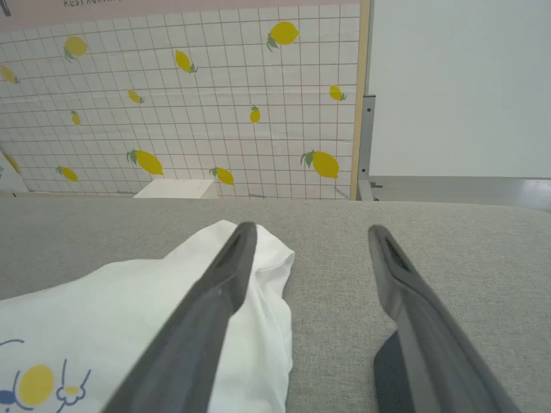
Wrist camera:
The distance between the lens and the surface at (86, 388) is 17.7 centimeters.
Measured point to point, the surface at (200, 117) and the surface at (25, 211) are 53.4 centimeters apart.
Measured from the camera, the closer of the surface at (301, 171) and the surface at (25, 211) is the surface at (25, 211).
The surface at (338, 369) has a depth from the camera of 19.0 centimeters.
